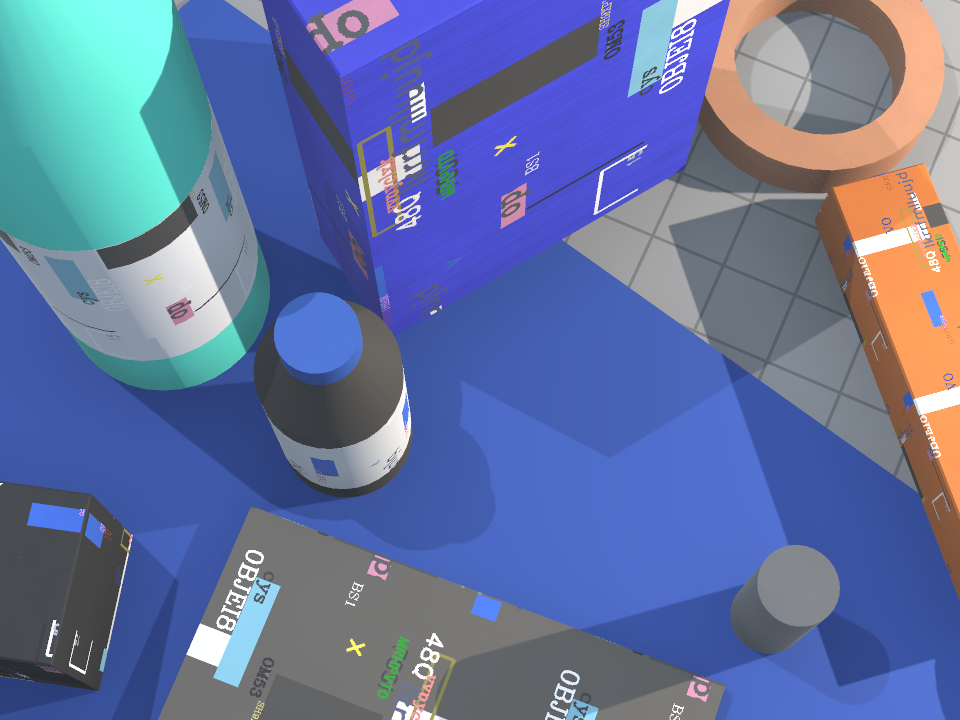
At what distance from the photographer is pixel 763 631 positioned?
0.605 meters

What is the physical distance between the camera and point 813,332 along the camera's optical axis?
2.255 feet

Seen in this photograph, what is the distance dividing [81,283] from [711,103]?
0.291 metres

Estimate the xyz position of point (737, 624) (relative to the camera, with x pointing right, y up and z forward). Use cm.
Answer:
(10.3, -10.6, 63.4)

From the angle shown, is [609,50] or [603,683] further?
[603,683]

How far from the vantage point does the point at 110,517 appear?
0.619 metres

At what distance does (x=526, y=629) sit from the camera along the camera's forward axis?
63.5 centimetres

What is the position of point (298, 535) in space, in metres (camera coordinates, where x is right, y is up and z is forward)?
(-0.074, -0.072, 0.648)

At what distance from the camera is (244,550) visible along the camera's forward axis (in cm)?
64.6

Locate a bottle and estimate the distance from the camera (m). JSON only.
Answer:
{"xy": [335, 394], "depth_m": 0.564}

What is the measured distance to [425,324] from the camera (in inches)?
27.06

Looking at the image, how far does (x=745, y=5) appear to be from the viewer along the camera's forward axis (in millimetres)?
712

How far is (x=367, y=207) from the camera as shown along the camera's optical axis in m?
0.554

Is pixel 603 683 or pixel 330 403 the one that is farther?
pixel 603 683

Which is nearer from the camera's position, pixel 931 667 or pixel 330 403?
pixel 330 403

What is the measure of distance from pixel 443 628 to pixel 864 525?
18.0cm

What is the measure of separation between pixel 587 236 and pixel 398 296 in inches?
4.04

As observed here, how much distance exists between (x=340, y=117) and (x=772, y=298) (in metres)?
0.264
